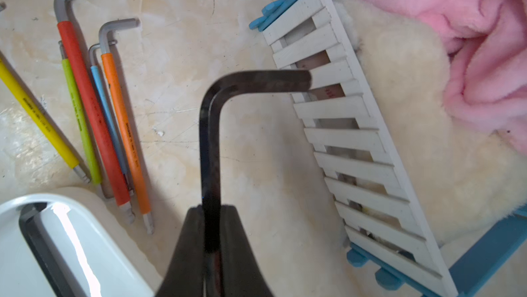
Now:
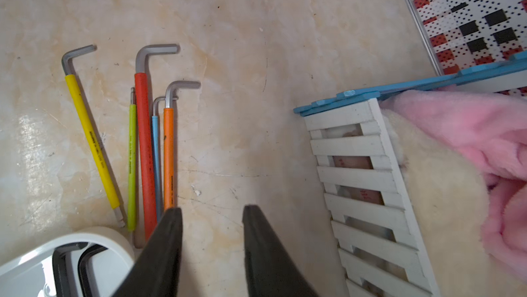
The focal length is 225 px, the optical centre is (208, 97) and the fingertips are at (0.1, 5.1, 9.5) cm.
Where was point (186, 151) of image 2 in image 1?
[139, 95]
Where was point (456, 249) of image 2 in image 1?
[417, 119]
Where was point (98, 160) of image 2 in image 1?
[41, 125]
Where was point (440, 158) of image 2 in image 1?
[395, 29]
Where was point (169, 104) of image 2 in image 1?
[106, 49]
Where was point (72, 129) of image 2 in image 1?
[5, 101]
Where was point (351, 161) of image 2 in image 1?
[312, 62]
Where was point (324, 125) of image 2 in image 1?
[281, 32]
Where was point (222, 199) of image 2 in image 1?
[188, 134]
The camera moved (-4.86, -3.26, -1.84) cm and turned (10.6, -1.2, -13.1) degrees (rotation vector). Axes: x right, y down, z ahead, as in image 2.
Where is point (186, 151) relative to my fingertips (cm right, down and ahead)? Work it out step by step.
Same point in image 1: (139, 95)
Lens distortion: small
With the camera's turn undone = (139, 95) rotated by (-10.6, 1.2, 13.1) degrees = (141, 121)
Shift in x = 141 − 186 = -45 px
Pixels from centre = 141 − 208 = -67 px
Depth = (focal length × move right − pixels from centre × move ahead) ÷ shift = (225 × (-4.86) − (-67) × (-1.84)) ÷ (-45) = (-1093.5 − 123.28) ÷ (-45) = -1216.78 ÷ (-45) = 27.0 cm
Right of the camera ≈ -2.6 cm
Down from the camera ≈ 6.0 cm
From the fingertips = (right, down, depth) − fingertips = (-2.6, 6.0, 27.0) − (0.1, 5.1, 9.5) = (-2.7, 0.9, 17.5) cm
Between the fingers? no
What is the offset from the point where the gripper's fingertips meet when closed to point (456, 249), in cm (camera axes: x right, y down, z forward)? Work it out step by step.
Same point in image 1: (417, 119)
Lens distortion: small
With the camera's turn undone = (417, 119) rotated by (-10.6, 1.2, 13.1) degrees = (422, 215)
Shift in x = 422 − 456 = -34 px
Pixels from centre = 422 − 208 = 214 px
Depth = (focal length × move right − pixels from centre × move ahead) ÷ shift = (225 × (-4.86) − 214 × (-1.84)) ÷ (-34) = (-1093.5 − (-393.76)) ÷ (-34) = -699.74 ÷ (-34) = 20.6 cm
Right of the camera ≈ 22.8 cm
Down from the camera ≈ 13.1 cm
From the fingertips = (right, down, depth) − fingertips = (22.8, 13.1, 20.6) − (0.1, 5.1, 9.5) = (22.7, 8.0, 11.1) cm
Between the fingers? no
